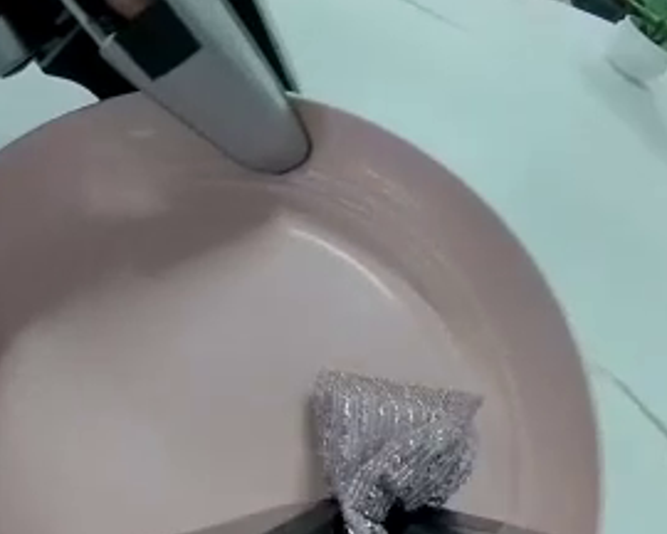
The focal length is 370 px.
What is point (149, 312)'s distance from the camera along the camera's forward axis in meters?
0.130

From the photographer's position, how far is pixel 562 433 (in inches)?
3.95

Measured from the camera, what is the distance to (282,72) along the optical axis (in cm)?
14.1

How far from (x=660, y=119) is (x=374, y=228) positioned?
0.311 m

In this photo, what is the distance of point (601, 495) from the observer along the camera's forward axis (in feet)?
0.275

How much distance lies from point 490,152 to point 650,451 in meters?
0.171

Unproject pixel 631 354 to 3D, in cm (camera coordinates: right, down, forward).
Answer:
(14.2, 3.8, 14.1)

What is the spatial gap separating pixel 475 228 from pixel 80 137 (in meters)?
0.151

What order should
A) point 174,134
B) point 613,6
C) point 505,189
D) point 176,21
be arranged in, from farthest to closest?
point 613,6
point 505,189
point 174,134
point 176,21

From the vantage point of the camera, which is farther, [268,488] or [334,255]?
[334,255]

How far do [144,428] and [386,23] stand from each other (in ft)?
0.905

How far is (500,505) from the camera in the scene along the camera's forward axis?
0.102 metres

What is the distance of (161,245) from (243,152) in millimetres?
48

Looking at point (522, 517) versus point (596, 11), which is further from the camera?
point (596, 11)

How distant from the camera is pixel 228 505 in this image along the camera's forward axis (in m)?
0.103

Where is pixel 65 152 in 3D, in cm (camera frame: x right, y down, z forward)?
(-10.3, -4.6, 12.8)

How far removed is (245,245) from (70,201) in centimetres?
7.3

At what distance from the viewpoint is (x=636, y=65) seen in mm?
257

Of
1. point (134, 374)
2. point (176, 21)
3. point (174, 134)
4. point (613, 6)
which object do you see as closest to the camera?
point (176, 21)

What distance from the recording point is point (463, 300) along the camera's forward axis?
12.9cm

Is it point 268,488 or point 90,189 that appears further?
point 90,189

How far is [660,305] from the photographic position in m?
0.157

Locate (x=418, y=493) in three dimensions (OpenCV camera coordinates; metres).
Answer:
(0.024, 0.065, 0.092)
